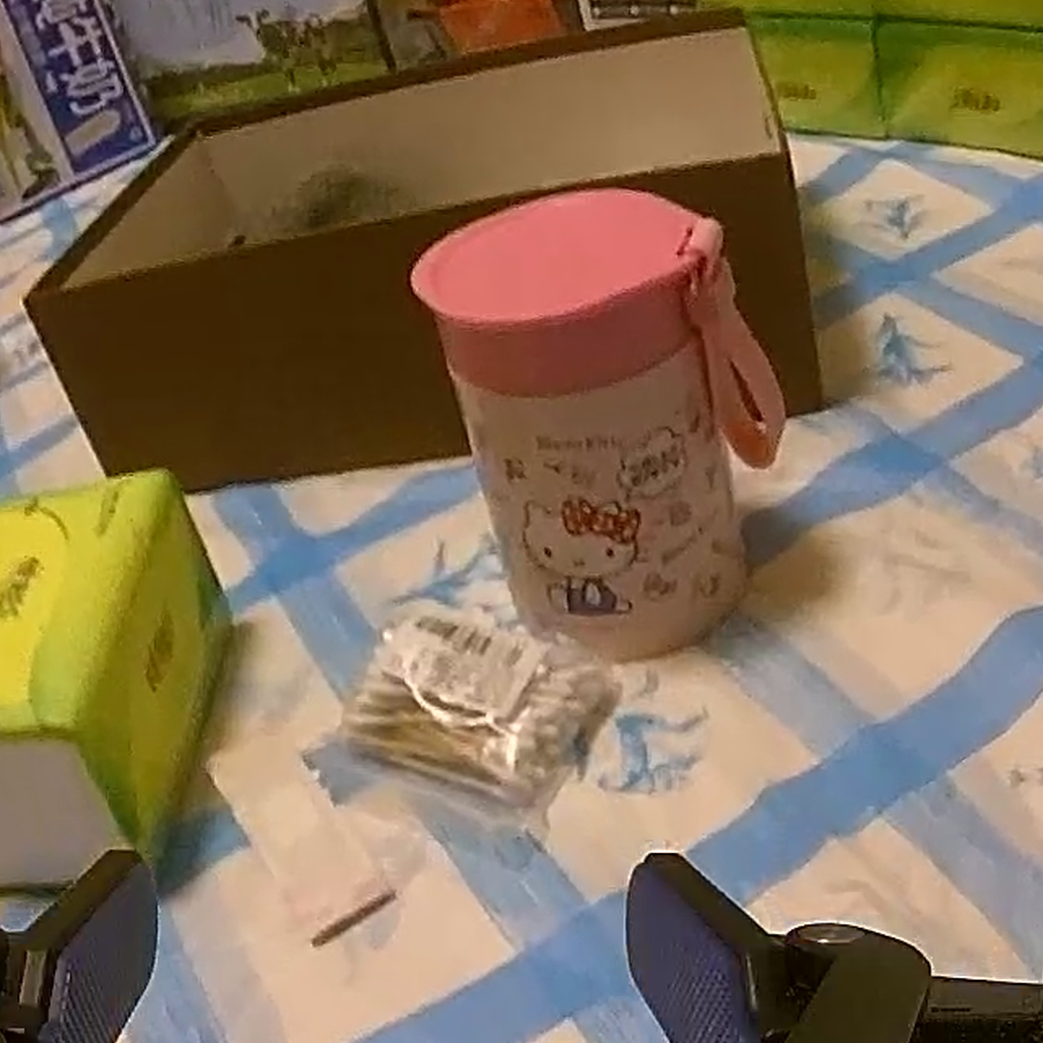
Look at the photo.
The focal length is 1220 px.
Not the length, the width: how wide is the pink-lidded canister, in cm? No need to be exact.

10 centimetres

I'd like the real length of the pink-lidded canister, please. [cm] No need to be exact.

16 centimetres

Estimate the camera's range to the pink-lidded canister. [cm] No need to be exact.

35 centimetres

